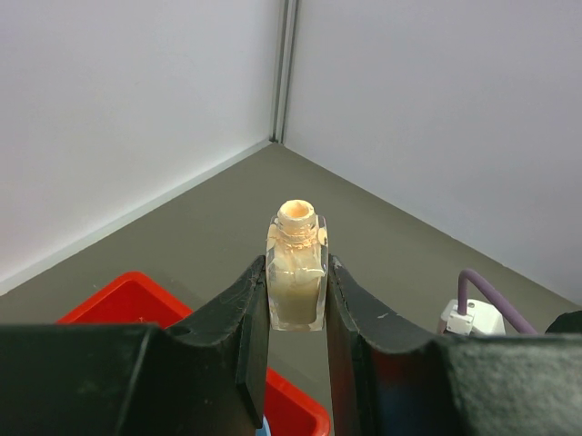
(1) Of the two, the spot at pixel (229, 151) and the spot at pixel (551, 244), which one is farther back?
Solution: the spot at pixel (229, 151)
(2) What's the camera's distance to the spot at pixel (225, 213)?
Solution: 0.632 m
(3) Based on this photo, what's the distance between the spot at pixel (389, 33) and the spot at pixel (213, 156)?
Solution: 0.396 m
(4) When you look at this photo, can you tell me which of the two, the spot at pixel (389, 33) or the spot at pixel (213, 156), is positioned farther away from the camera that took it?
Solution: the spot at pixel (213, 156)
